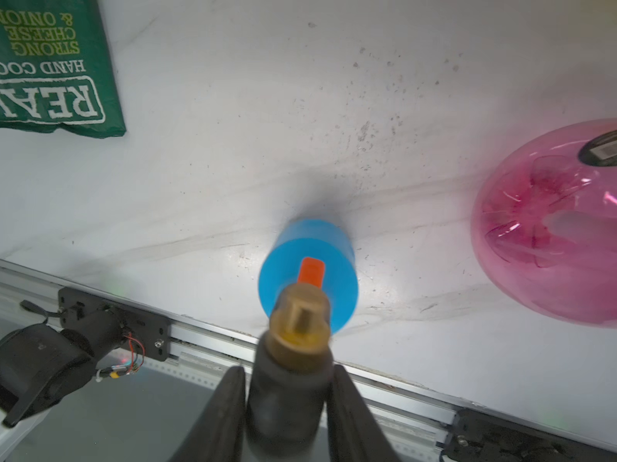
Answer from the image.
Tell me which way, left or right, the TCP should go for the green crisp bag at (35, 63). Left
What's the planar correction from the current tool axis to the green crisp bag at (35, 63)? Left 0.292 m, then up 0.117 m
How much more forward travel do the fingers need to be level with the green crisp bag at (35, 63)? ~0.282 m
